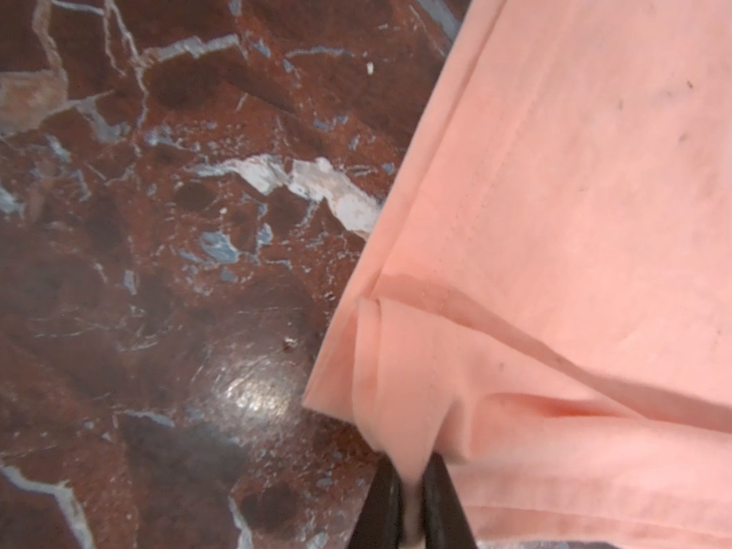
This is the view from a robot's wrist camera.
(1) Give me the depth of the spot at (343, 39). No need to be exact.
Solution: Maybe 4 in.
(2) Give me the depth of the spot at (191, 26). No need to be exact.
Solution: Maybe 4 in.
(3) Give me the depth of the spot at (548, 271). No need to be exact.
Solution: Maybe 4 in.
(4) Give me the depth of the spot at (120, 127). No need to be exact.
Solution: Maybe 4 in.
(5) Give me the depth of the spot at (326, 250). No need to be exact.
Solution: Maybe 4 in.
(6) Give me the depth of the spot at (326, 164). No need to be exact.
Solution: Maybe 4 in.
